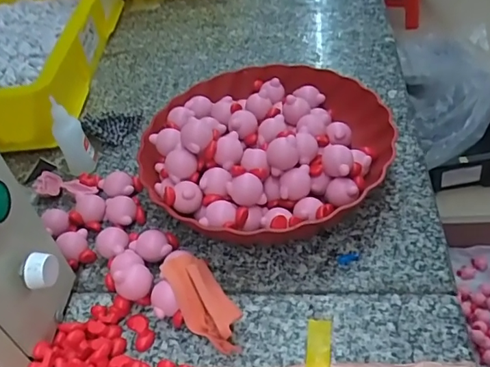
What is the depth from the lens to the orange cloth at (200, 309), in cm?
38.4
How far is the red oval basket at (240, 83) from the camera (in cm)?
49.0
